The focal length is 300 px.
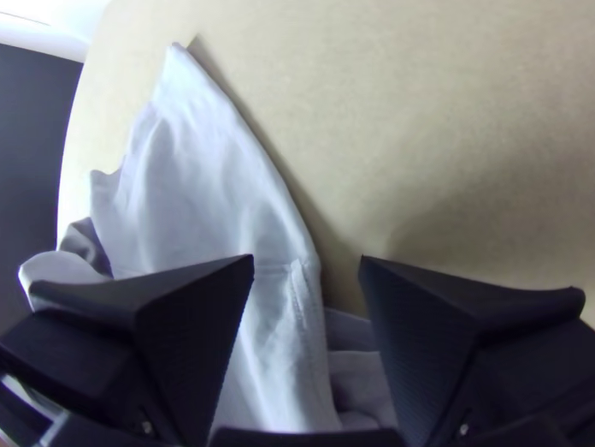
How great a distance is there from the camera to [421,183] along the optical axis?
10.9 centimetres

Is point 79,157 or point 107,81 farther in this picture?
point 79,157

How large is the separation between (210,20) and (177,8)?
7.1cm

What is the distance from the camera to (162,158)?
0.548 ft

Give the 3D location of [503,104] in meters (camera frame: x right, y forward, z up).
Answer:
(0.081, 0.087, 0.044)

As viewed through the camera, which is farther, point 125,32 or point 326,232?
point 125,32

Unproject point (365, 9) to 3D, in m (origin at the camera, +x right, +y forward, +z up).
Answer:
(0.033, 0.113, 0.103)

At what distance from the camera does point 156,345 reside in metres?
0.051

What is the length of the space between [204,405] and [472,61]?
0.511 feet

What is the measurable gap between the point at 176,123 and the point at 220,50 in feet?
0.189

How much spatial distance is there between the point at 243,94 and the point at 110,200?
0.125 metres

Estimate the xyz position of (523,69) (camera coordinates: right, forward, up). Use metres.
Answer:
(0.091, 0.079, 0.058)

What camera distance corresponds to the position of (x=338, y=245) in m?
0.130

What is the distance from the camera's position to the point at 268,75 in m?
0.147

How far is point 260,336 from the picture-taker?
0.415 ft

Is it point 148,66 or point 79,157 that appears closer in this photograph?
point 148,66

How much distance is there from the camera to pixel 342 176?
127 mm

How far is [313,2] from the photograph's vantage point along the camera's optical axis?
12.8 cm

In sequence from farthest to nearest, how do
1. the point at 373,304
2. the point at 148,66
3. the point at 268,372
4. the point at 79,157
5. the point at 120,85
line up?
1. the point at 79,157
2. the point at 120,85
3. the point at 148,66
4. the point at 268,372
5. the point at 373,304

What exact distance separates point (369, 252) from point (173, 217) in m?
0.111

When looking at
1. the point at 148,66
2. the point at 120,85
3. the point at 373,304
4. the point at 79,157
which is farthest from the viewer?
the point at 79,157

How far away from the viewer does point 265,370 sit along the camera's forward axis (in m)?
0.123

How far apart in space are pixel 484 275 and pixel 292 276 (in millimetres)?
79
